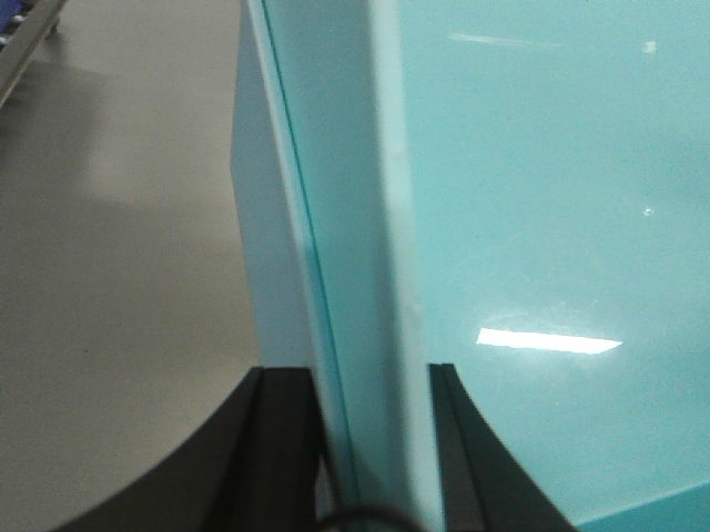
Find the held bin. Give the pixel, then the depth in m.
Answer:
[534, 223], 0.197 m

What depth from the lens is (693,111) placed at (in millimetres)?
229

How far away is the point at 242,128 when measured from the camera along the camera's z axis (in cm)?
21.3

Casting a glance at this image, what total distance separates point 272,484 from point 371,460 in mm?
16

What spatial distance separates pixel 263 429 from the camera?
8.8 cm

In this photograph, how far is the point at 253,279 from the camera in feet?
0.75

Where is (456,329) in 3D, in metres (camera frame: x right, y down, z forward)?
(0.038, 0.030, 0.184)

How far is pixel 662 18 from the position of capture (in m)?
0.22

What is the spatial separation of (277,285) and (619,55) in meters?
0.17

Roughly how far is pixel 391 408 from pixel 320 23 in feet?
0.22

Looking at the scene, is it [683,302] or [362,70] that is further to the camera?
[683,302]

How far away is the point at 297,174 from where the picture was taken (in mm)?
113

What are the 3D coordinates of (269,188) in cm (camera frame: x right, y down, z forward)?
(-2.0, -1.4, 14.8)

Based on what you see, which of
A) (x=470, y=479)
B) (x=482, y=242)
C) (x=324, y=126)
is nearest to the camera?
(x=470, y=479)

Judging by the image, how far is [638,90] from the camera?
0.725 ft

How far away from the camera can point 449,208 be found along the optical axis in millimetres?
188

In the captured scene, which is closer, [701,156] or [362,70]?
[362,70]

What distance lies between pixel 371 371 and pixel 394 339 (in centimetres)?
1.1
